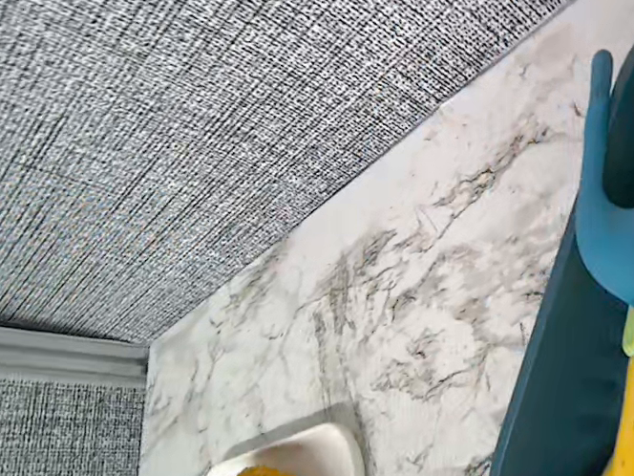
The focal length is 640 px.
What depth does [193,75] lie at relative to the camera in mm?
457

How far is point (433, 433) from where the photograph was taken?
0.389 meters

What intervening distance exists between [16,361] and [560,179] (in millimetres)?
629

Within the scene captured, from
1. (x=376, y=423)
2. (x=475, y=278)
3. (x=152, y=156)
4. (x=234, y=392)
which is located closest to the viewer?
(x=475, y=278)

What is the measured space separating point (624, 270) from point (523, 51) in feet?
0.695

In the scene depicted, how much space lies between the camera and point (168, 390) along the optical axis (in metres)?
0.750

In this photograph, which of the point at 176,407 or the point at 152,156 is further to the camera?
the point at 176,407

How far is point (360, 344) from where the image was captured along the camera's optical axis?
0.476m

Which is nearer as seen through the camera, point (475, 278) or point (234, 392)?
point (475, 278)

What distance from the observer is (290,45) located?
42.2cm

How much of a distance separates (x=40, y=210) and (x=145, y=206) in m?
0.082

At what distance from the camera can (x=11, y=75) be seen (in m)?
0.478

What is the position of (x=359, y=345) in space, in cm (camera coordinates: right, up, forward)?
(3.4, -7.3, 47.9)

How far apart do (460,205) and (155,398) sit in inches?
18.94

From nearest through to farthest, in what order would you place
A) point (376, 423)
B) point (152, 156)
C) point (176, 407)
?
1. point (376, 423)
2. point (152, 156)
3. point (176, 407)

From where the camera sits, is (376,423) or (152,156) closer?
(376,423)

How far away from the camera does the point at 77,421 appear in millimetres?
796

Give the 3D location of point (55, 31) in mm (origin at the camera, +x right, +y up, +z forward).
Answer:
(-143, 113, 442)

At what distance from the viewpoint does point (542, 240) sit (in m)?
0.346

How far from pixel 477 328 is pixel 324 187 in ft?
0.667

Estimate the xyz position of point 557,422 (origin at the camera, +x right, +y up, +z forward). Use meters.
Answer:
(0.100, -0.073, 0.254)

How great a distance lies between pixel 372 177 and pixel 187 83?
0.142 meters

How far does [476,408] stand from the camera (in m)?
0.360
